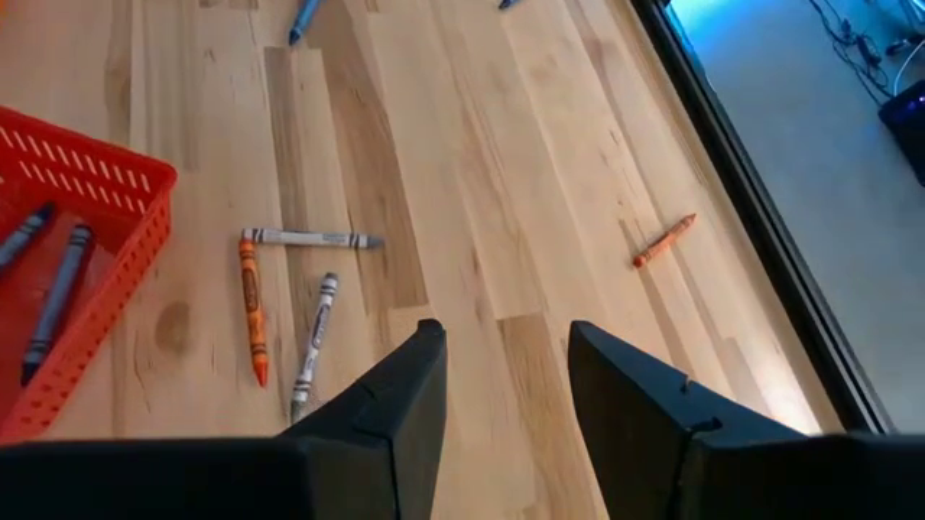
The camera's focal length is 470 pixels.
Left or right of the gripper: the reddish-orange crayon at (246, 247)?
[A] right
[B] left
B
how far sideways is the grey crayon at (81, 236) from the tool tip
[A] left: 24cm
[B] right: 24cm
A
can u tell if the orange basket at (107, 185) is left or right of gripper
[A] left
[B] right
A
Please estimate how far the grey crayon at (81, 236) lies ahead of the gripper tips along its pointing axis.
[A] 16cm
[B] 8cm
A
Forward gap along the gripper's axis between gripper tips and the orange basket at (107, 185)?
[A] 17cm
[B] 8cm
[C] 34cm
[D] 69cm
A
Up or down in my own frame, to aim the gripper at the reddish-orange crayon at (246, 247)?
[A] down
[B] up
A
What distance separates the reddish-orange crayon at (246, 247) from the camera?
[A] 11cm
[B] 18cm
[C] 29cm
C
